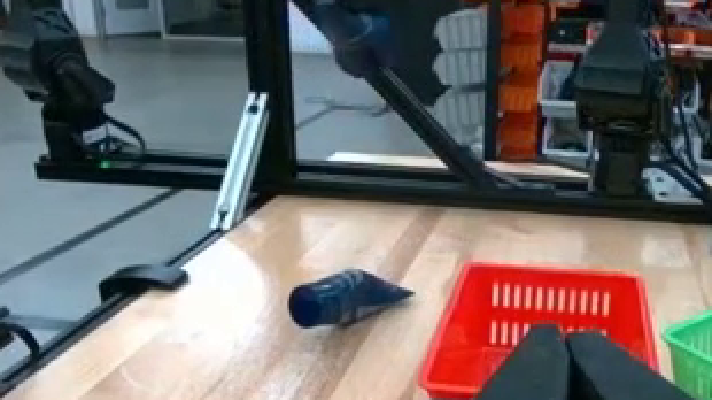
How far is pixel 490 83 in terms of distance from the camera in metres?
3.03

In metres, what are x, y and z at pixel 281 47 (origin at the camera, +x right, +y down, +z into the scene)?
(-0.074, -0.157, 0.803)

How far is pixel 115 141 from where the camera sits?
968 millimetres

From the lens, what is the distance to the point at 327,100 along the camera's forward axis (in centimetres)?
379.3

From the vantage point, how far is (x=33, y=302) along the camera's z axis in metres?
2.72

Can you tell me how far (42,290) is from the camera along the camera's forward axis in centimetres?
279.4

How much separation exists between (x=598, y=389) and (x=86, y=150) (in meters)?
0.93

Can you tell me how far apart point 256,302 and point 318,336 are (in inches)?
3.05

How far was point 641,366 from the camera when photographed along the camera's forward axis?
83 millimetres

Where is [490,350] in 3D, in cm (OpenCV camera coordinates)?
(8.6, 9.6, 46.6)

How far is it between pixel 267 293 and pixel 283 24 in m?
0.33

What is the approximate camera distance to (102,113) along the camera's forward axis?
0.94 metres

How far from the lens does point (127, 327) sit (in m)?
0.55

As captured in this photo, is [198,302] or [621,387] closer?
[621,387]

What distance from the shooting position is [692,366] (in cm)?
35.7

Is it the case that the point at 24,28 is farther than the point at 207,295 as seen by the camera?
Yes

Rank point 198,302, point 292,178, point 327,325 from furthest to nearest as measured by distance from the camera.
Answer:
point 292,178, point 198,302, point 327,325

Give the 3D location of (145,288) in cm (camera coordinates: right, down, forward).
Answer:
(-16.1, 7.0, 61.5)

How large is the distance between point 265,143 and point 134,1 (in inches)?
180.83

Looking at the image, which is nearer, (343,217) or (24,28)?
(343,217)

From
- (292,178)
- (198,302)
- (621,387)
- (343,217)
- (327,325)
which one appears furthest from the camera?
(292,178)

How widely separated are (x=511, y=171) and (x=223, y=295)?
1.281 ft

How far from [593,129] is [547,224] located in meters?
0.11
